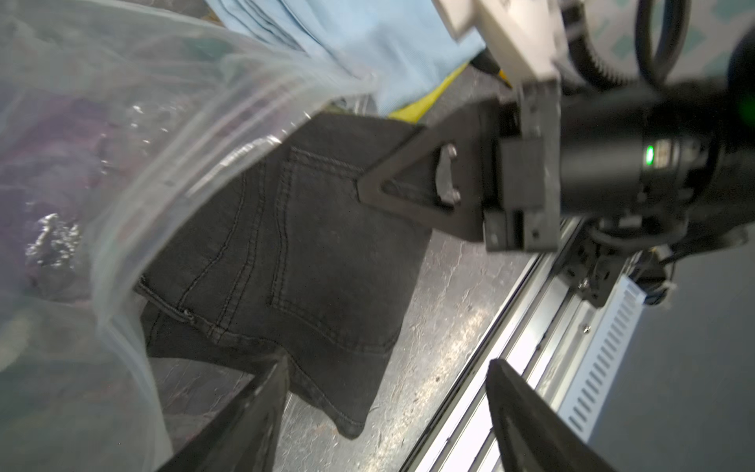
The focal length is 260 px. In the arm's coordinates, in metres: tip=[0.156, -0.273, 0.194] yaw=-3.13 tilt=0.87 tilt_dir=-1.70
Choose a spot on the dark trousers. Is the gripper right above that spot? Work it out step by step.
Dark trousers: pixel (306, 245)
Going straight down, the gripper lands at: (358, 363)
Gap right in the picture ≈ -0.039 m
Gap up in the picture ≈ 0.069 m
Picture right, in the arm's axes = (cos(yaw), sin(yaw)) = (cos(-3.13), sin(-3.13)) = (-1.000, -0.012)
Picture up, in the arm's axes = (-sin(yaw), cos(yaw)) = (0.012, -1.000)
Move = gap right × picture right + gap up × picture up = -0.039 × (-1.000, -0.012) + 0.069 × (0.012, -1.000) = (0.040, -0.069) m
Target = tip + move = (0.156, -0.273) + (0.040, -0.069) = (0.196, -0.342) m
Distance to move = √(0.040² + (-0.069)²) = 0.080 m
Lined up (within 0.02 m)? 0.080 ≥ 0.02, so no
